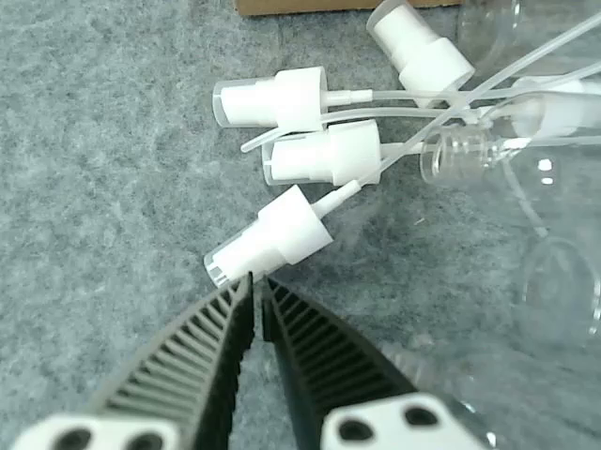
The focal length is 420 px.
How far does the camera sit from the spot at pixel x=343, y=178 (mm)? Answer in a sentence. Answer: The spot at pixel x=343, y=178 sits about 140 millimeters away.
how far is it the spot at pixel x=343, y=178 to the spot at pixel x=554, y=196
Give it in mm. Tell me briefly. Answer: Around 72 millimeters.
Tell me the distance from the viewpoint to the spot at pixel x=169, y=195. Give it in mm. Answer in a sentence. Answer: It's 154 millimeters away.
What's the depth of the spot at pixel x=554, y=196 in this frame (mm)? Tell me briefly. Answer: Maybe 144 millimeters.
